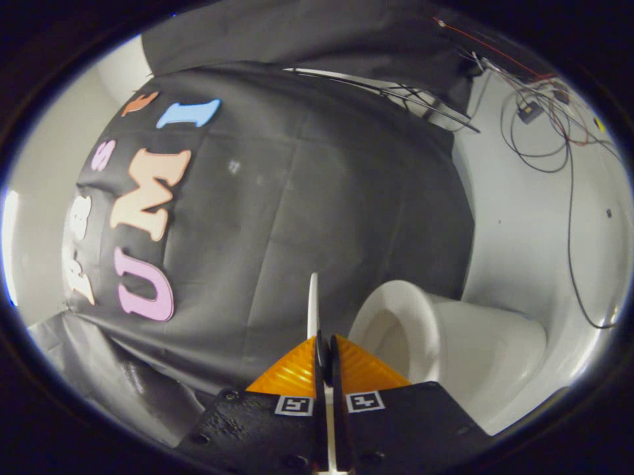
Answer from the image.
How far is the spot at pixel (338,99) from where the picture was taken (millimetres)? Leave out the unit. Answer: 581
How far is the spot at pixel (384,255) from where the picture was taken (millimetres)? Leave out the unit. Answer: 613
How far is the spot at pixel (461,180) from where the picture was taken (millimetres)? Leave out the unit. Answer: 624
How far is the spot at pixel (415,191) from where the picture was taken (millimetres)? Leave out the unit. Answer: 599
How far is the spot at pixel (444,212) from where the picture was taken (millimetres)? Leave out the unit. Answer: 603
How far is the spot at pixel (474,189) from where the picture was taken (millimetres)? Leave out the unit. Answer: 554
